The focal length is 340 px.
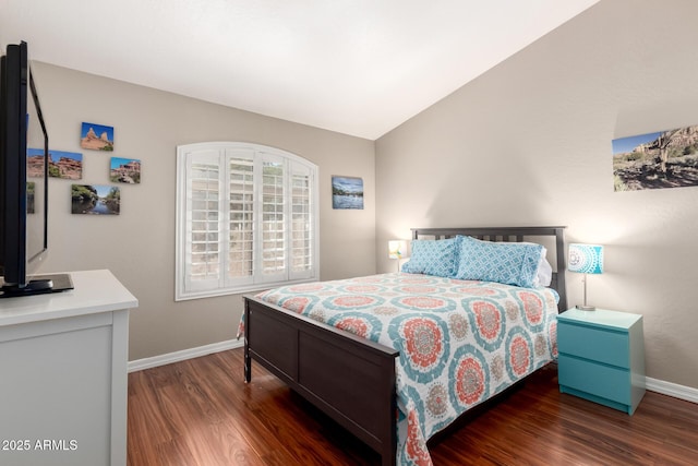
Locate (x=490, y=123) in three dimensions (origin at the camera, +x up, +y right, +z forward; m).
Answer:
(1.14, 1.48, 3.57)

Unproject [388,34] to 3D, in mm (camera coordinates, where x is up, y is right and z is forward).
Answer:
(1643, 330, 2826)

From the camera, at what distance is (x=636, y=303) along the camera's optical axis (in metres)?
2.66

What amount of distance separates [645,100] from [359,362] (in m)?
2.89

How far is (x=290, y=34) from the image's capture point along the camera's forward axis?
2.66 metres

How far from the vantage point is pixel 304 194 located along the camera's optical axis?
413 centimetres

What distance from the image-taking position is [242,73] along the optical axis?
3.05m

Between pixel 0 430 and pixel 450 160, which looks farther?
pixel 450 160

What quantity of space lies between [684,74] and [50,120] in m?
4.72

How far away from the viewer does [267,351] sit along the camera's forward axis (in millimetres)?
2523

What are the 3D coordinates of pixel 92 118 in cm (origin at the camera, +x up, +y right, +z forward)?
(95, -212, 282)

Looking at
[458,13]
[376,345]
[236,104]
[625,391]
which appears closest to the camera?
[376,345]

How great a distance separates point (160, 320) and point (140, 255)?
0.62 m

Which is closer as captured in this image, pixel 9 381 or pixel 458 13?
pixel 9 381

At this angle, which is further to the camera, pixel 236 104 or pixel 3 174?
pixel 236 104

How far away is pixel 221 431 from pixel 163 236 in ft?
6.09

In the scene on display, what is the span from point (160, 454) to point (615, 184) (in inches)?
143

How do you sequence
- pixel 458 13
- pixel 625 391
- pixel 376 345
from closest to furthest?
1. pixel 376 345
2. pixel 625 391
3. pixel 458 13

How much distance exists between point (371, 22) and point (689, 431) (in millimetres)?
3440

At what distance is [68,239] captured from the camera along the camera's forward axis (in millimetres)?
2707

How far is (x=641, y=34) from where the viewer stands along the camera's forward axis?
2.62m

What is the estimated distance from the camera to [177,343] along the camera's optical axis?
3205mm

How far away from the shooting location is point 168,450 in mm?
1895
